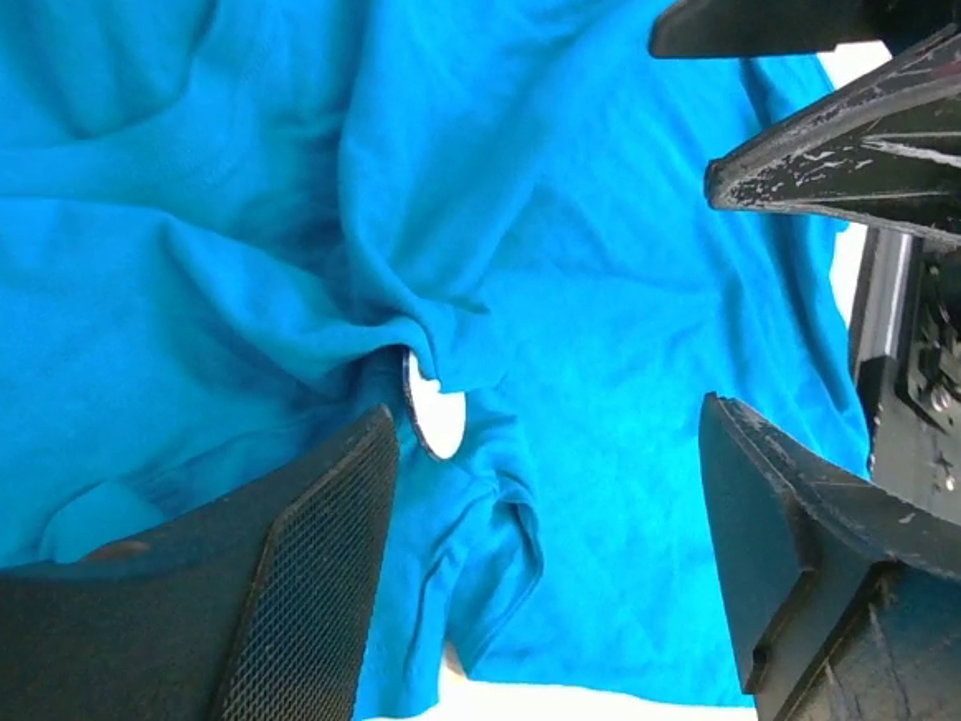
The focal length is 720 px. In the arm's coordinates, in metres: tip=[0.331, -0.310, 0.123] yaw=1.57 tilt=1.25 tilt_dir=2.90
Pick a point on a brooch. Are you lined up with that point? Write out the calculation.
Brooch: at (435, 418)
Going straight down, the gripper lands at: (420, 451)
Error right in the image ≈ 0.004 m
Error up in the image ≈ 0.011 m
Image right, in the arm's axes = (cos(yaw), sin(yaw)) = (cos(1.57), sin(1.57)) = (0.001, 1.000)
Image up, in the arm's axes = (-sin(yaw), cos(yaw)) = (-1.000, 0.001)
Move = error right × image right + error up × image up = 0.004 × (0.001, 1.000) + 0.011 × (-1.000, 0.001) = (-0.011, 0.004) m
Goal = tip + move = (0.331, -0.310) + (-0.011, 0.004) = (0.320, -0.306) m
Distance to move = √((-0.011)² + 0.004²) = 0.012 m
Lined up (within 0.02 m)? 0.012 < 0.02, so yes
